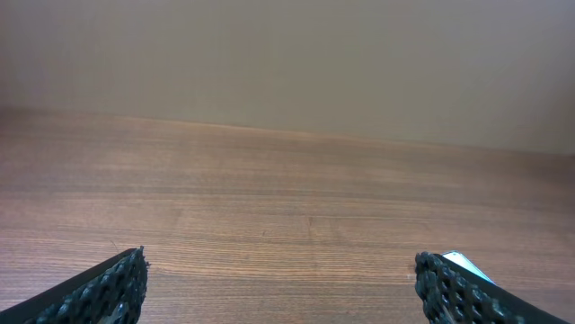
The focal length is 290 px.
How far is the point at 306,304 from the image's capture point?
0.899 ft

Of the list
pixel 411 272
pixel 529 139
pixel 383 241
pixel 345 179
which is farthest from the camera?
pixel 529 139

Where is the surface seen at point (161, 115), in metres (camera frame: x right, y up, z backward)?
(-0.259, 0.097, -0.593)

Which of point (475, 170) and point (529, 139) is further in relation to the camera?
point (529, 139)

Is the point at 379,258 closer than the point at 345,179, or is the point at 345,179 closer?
the point at 379,258

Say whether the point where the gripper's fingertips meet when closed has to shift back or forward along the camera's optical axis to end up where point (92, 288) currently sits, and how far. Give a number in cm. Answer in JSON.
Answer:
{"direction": "back", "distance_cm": 2.6}

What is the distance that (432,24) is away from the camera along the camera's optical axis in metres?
0.540

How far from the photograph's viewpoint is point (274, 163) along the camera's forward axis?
19.54 inches

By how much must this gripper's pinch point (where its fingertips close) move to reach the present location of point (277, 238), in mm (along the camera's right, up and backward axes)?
(-12, -55, -251)

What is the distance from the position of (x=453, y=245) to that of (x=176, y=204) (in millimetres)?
361

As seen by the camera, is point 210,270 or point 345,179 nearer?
point 210,270

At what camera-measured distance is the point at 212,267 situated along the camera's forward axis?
0.974 ft

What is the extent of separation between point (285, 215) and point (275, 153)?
6.75 inches

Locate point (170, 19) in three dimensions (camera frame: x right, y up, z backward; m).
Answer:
(-0.206, 0.251, -0.506)

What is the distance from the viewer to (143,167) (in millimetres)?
436

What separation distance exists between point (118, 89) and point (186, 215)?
13.91 inches

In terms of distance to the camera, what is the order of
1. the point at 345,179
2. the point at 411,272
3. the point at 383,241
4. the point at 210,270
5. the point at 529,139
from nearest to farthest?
the point at 210,270
the point at 411,272
the point at 383,241
the point at 345,179
the point at 529,139

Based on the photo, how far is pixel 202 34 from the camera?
52.2 centimetres

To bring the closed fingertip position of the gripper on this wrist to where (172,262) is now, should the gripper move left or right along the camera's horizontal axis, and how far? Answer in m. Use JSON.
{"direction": "left", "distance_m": 0.117}

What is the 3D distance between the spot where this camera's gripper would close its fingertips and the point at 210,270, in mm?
225

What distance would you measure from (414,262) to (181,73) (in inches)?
19.75

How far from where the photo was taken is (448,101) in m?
0.620

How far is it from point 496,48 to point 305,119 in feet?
1.320

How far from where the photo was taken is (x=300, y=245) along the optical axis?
340mm

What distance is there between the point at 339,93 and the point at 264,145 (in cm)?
18.9

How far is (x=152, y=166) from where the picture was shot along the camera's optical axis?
44.4 cm

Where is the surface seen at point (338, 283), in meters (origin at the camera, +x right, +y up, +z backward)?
(0.052, -0.124, -0.300)
